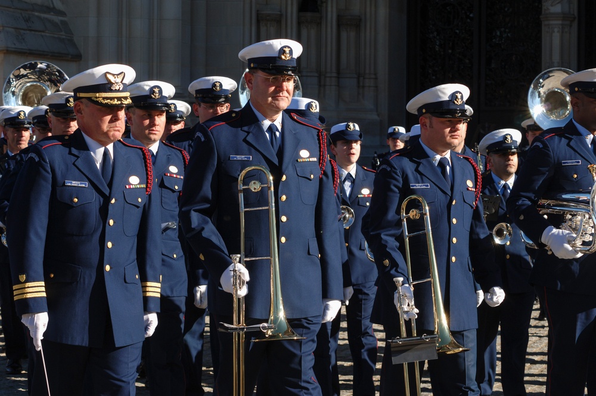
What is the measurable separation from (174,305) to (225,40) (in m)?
18.1

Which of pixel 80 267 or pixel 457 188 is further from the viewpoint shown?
pixel 457 188

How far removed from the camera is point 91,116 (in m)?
9.80

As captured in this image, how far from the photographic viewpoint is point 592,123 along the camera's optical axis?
11.5m

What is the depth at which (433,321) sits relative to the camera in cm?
1116

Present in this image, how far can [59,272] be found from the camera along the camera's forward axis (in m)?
9.55

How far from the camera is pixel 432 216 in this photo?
1121 cm

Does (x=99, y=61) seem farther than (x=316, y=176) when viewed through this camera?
Yes

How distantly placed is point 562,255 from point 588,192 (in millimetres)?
655

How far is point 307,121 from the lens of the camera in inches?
418

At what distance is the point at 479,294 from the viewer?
11.6 meters

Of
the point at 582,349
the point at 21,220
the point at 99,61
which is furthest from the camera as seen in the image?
the point at 99,61

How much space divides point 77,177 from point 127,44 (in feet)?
63.1

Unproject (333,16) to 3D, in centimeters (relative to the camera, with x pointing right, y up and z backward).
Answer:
(56, 286, -3178)

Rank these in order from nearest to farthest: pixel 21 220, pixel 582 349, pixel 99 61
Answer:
pixel 21 220
pixel 582 349
pixel 99 61

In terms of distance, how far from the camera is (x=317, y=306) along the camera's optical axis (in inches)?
397

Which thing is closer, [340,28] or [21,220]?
[21,220]

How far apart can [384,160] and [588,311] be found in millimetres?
1454

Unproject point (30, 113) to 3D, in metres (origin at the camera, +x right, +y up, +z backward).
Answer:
(-2.23, 0.70, -16.83)

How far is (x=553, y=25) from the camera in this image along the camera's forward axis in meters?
30.5

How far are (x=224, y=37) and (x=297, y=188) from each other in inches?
830

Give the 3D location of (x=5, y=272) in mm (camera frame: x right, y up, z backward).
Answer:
(-2556, -647, -17578)

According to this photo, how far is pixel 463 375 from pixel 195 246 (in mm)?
2062
